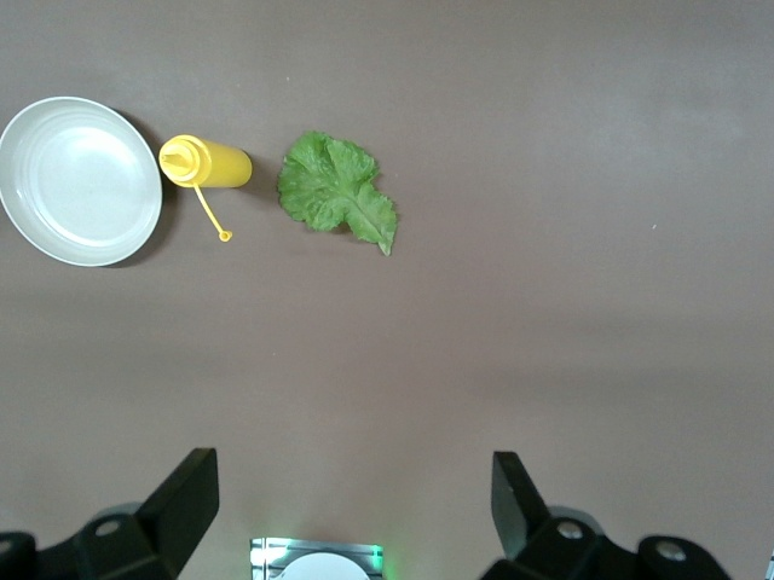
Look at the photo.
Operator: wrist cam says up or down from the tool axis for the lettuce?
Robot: up
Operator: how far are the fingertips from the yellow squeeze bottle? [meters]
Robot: 0.359
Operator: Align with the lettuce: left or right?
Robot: left
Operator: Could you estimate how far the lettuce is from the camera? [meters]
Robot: 0.563
